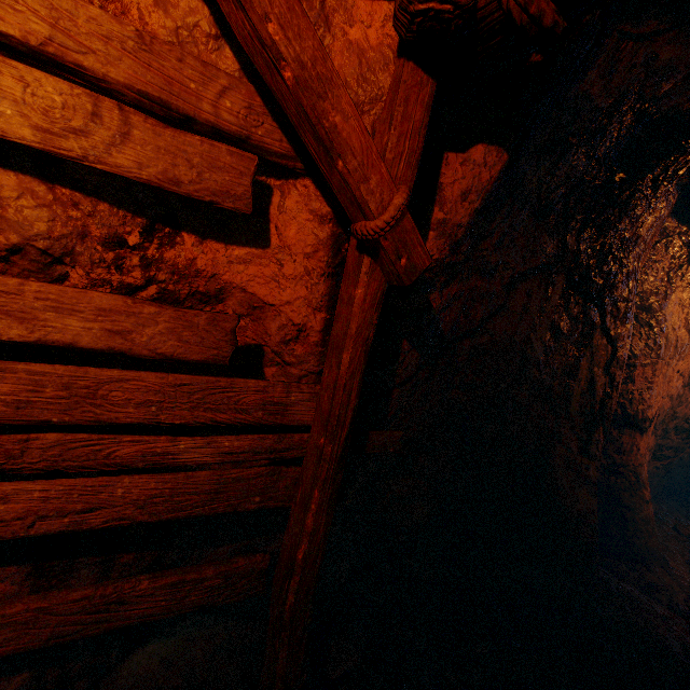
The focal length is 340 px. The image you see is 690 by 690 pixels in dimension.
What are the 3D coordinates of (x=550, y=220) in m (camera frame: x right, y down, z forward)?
(1.76, -1.07, 2.96)

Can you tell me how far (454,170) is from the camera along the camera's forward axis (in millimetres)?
2123

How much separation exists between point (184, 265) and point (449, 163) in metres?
1.66

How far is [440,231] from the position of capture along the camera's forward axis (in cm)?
223

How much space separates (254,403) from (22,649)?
1.37 meters

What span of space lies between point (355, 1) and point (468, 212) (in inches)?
47.6

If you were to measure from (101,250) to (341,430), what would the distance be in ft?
4.52

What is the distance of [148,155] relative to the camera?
1340 millimetres

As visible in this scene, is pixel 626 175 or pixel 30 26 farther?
pixel 626 175

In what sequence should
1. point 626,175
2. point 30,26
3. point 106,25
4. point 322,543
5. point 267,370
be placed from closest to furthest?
point 30,26 → point 106,25 → point 322,543 → point 267,370 → point 626,175

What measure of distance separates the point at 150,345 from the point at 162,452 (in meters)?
0.51

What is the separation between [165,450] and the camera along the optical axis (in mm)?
1597

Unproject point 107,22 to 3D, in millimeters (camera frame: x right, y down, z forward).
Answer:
(-834, -1132, 1210)

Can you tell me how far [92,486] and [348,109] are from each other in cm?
185

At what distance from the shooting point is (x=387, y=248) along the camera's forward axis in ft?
4.81

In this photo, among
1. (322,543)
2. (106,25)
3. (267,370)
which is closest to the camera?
(106,25)

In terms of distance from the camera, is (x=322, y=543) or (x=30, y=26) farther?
(x=322, y=543)

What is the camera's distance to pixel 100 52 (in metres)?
1.22

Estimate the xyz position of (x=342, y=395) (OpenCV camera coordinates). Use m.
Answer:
(-0.01, 0.24, 1.66)

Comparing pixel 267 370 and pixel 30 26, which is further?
pixel 267 370

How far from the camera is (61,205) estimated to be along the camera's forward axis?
141 cm

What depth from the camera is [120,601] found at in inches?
63.2

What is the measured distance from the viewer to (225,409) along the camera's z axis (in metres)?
1.69
